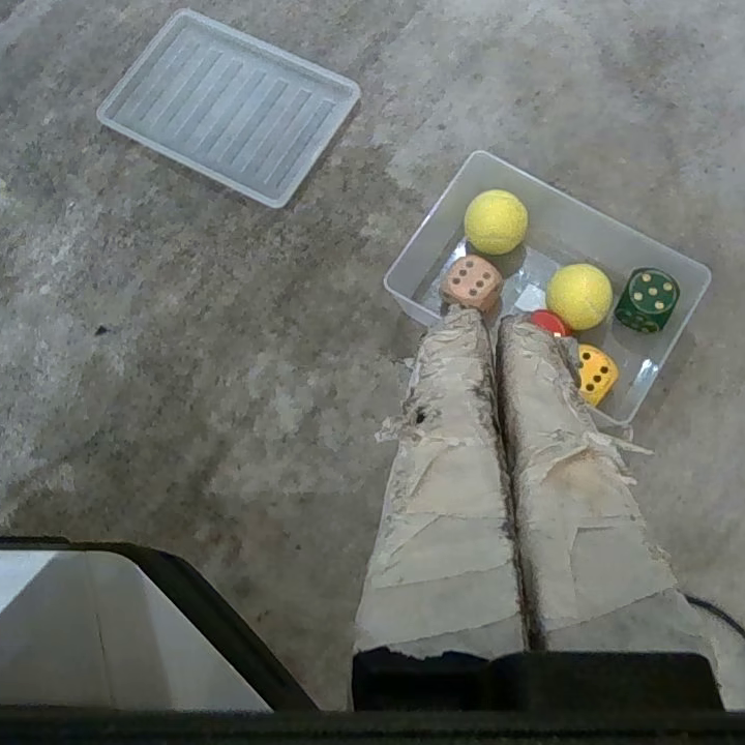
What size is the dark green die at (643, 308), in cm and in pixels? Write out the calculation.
Real span ≈ 6.0 cm
Edge pixels: (634, 329), (661, 272)
Span in the image = √((661 - 634)² + (329 - 272)²) = 63 px
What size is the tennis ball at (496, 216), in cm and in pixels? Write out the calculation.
Real span ≈ 6.4 cm
Edge pixels: (496, 189), (496, 255)
Span in the image = 255 - 189 = 66 px
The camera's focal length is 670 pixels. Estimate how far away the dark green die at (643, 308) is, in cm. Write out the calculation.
Distance from the camera = focal length · real span / span in the image = 670 · 6.0 / 63 = 63.8 cm
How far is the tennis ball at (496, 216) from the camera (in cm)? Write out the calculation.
Distance from the camera = focal length · real span / span in the image = 670 · 6.4 / 66 = 65.0 cm
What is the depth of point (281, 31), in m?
0.799
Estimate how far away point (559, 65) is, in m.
0.765
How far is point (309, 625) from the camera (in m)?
0.615
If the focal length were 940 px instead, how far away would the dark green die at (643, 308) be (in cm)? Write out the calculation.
Distance from the camera = focal length · real span / span in the image = 940 · 6.0 / 63 = 89.5 cm
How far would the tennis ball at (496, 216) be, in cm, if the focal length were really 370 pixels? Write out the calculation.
Distance from the camera = focal length · real span / span in the image = 370 · 6.4 / 66 = 35.9 cm
